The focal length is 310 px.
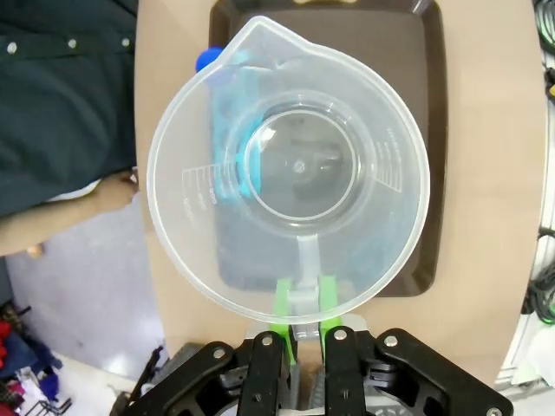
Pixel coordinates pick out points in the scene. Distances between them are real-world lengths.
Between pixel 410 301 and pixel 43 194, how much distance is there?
1.819 feet

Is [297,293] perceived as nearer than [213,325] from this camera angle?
Yes

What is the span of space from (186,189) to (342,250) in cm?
7.9

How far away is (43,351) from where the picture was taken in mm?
1876

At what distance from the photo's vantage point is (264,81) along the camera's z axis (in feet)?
0.400

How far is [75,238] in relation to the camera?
5.191 feet

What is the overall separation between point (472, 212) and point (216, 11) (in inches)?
16.67

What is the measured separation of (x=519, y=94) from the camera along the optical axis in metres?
0.319

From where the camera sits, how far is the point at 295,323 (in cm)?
10.8

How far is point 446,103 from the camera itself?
1.035ft

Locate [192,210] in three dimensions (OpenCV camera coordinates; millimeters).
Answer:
(-37, -1, 129)

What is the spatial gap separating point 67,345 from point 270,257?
99.63 inches

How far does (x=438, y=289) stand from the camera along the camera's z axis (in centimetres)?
40.2

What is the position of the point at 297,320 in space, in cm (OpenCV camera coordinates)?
(0.6, 3.8, 10.8)

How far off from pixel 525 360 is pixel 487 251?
0.440 meters

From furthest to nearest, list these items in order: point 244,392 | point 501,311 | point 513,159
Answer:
point 501,311 → point 513,159 → point 244,392

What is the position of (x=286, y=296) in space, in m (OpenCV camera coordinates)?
(0.003, 0.033, 0.123)

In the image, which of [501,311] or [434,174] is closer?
[434,174]

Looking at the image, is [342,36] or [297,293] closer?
[297,293]

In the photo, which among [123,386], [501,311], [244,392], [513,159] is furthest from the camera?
[123,386]

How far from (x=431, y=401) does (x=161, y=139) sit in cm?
12.2

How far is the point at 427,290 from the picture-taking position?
40.5 cm

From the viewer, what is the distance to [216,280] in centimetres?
11.6
